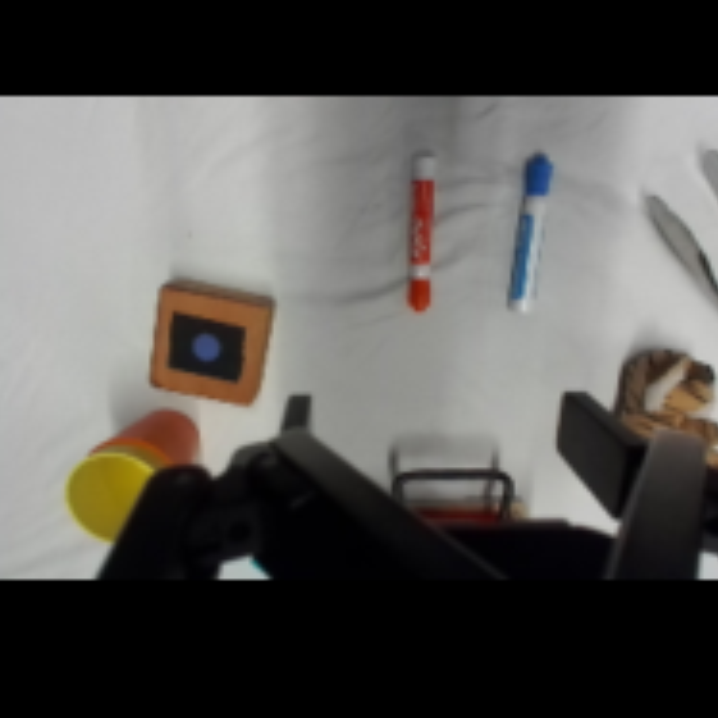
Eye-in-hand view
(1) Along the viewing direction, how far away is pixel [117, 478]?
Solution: 403mm
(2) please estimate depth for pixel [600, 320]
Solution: 418mm
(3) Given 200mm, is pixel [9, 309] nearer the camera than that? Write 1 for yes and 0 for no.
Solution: 0
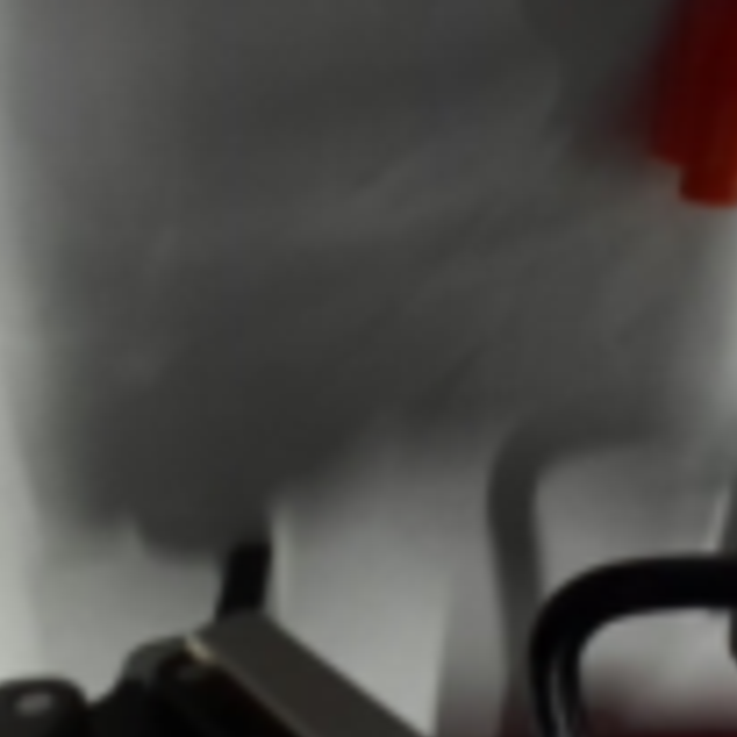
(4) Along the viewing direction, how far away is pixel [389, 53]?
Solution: 119mm
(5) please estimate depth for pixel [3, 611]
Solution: 149mm
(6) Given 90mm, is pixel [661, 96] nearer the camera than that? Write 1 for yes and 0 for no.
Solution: 0
